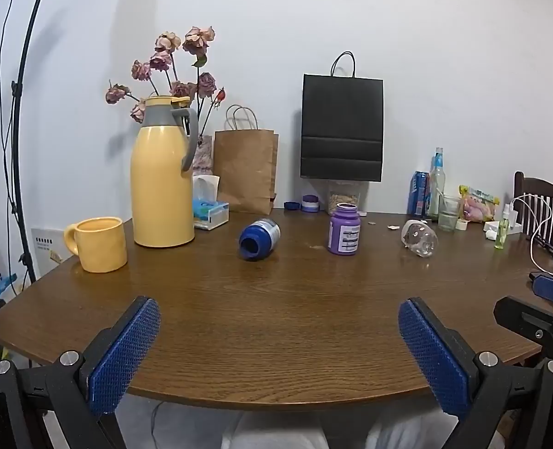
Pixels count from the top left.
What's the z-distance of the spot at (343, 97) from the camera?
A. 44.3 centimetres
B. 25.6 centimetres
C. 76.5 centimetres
C
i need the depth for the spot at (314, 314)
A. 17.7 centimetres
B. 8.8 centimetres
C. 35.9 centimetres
C
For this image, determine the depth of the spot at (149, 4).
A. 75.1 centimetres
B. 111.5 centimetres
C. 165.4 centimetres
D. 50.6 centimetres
A
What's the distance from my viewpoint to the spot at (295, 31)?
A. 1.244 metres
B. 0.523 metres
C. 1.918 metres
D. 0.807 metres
D
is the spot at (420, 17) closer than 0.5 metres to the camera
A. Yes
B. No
B
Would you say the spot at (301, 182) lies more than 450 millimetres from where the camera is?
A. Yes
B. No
A
